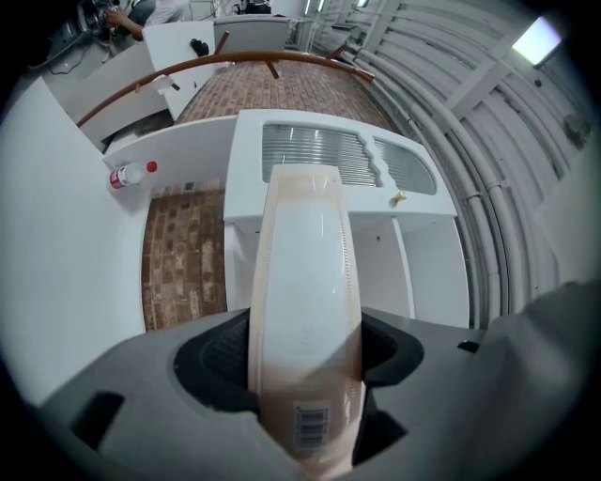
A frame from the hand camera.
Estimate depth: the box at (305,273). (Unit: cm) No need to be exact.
8 centimetres.
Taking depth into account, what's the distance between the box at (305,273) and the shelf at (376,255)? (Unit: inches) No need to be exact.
12 inches.
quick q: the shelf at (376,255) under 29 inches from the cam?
Yep.
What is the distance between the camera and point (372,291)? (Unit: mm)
342 millimetres.
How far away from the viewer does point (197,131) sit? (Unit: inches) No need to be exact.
11 inches.
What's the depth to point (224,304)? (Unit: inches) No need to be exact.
17 inches.
